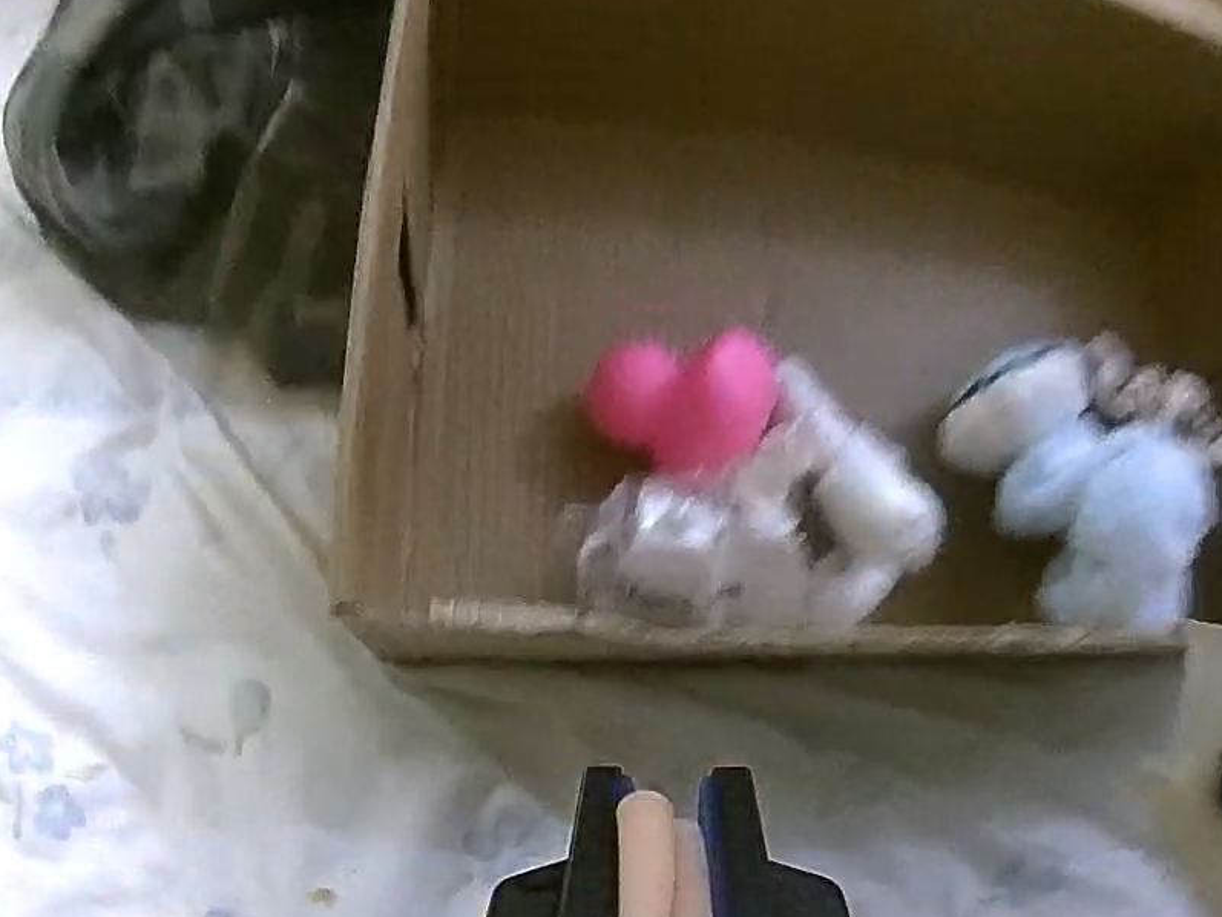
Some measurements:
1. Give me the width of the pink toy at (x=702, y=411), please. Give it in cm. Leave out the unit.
3.1
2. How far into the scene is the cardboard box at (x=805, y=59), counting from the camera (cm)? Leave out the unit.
26.1
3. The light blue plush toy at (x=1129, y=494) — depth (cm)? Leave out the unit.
21.8
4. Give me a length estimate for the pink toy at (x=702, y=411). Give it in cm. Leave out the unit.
4.9
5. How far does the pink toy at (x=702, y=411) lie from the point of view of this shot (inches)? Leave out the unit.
9.1
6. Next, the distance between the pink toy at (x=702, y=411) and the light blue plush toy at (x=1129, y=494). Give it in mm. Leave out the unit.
110
